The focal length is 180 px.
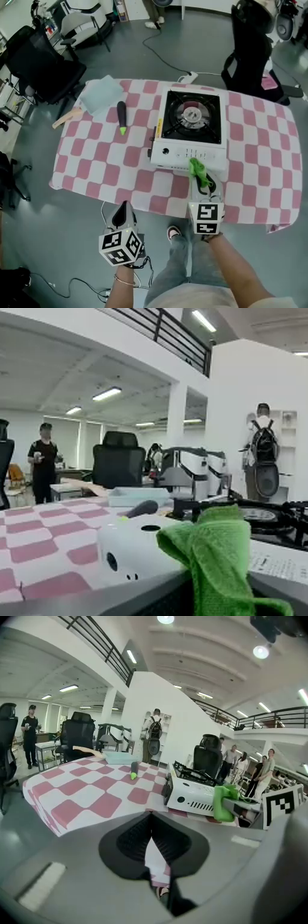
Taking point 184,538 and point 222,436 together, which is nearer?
point 184,538

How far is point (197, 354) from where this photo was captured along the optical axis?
3.923 m

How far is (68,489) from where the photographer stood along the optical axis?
2316 millimetres

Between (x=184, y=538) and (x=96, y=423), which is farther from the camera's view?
(x=96, y=423)

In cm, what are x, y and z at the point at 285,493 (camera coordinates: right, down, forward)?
(212.7, 49.1, 242.0)

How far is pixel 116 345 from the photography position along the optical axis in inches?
98.29

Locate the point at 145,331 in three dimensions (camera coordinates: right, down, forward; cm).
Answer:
(-27.9, -228.1, 301.1)

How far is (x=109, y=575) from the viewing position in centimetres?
19.2

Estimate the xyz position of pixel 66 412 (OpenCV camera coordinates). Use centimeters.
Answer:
(-291.8, -160.9, 609.1)

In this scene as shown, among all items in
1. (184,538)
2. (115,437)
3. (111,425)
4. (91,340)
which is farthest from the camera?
(111,425)

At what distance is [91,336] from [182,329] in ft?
7.091

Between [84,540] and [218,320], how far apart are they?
19.280 ft

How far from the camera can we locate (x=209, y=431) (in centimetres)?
367.8

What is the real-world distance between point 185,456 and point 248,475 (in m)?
0.944

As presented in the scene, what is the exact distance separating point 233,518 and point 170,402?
11.720 ft

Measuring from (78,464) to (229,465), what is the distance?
493.1 centimetres

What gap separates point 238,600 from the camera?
57 mm

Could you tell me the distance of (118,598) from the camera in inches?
2.69

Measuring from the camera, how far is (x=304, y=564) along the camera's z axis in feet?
0.321

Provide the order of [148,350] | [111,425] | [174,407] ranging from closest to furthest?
[148,350] < [174,407] < [111,425]

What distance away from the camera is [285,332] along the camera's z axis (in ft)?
14.582

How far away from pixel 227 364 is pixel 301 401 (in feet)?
5.881
